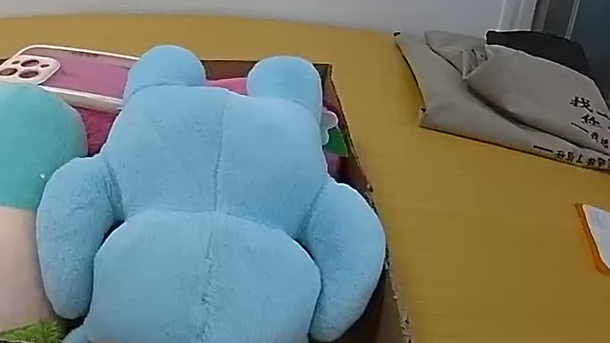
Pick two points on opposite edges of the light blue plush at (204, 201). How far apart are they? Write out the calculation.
Real span ≈ 15.4 cm
Endpoints: (44, 189), (378, 216)
Span in pixels = √((378 − 44)² + (216 − 189)²) = 335 px
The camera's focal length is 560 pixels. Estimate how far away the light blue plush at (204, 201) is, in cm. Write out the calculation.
Distance = focal length × real span / span in pixels = 560 × 15.4 / 335 = 25.7 cm
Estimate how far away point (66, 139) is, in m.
0.269
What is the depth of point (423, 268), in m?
0.389
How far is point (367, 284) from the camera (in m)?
0.251
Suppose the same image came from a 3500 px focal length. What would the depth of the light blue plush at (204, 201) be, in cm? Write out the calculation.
Distance = focal length × real span / span in pixels = 3500 × 15.4 / 335 = 160.9 cm
